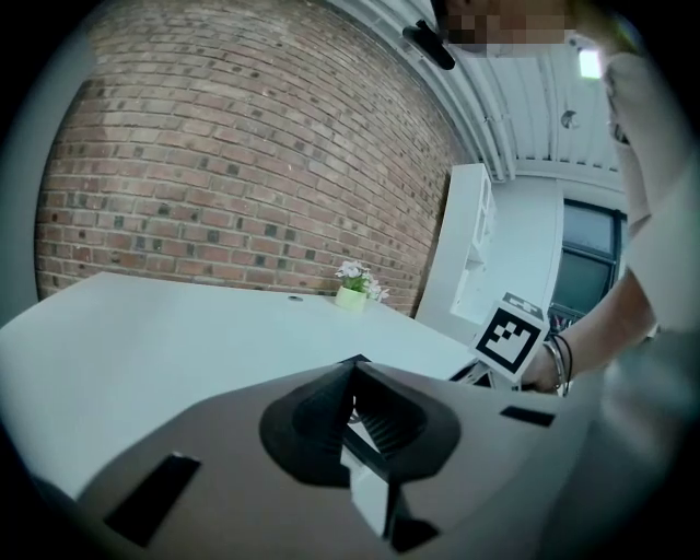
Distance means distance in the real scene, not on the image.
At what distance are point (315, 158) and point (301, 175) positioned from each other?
102 millimetres

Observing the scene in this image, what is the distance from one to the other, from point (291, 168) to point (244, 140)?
0.667 feet

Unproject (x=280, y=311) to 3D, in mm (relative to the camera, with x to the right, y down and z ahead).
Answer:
(-199, 91, 457)

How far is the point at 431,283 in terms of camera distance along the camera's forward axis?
117.5 centimetres

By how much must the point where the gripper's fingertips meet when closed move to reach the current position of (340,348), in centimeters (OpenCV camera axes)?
(-2.6, 9.7, 23.6)

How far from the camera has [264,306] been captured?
1.490ft

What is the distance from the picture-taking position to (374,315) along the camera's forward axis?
650 millimetres

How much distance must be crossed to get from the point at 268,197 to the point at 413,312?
1.315 metres

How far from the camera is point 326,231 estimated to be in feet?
2.301

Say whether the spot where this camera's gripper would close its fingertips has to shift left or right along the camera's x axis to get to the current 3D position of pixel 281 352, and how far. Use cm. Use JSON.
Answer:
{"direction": "left", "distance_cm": 13.2}

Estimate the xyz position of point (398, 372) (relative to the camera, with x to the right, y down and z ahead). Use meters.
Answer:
(0.031, 0.057, 0.092)

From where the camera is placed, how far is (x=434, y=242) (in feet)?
4.124

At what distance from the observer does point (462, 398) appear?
0.052 metres

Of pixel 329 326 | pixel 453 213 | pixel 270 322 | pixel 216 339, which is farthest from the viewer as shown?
pixel 453 213

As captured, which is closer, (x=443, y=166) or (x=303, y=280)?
(x=303, y=280)

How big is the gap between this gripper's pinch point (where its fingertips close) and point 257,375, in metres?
0.191

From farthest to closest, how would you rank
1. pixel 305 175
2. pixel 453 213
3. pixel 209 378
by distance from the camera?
pixel 453 213
pixel 305 175
pixel 209 378

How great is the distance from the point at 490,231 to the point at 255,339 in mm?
2213

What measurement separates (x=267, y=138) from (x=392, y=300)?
1.104m

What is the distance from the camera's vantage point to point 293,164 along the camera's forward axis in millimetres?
540

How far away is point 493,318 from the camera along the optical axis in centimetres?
13.1

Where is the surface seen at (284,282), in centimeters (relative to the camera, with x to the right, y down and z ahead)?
(-26.3, 1.2, 65.4)

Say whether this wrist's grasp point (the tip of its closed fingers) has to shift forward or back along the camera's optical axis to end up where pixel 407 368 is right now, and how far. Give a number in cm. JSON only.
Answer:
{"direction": "forward", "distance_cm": 21.0}

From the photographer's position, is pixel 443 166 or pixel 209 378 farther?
pixel 443 166

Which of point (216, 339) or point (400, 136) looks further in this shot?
point (400, 136)

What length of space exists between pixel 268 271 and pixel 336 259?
31.0 centimetres

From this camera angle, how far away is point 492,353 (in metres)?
0.122
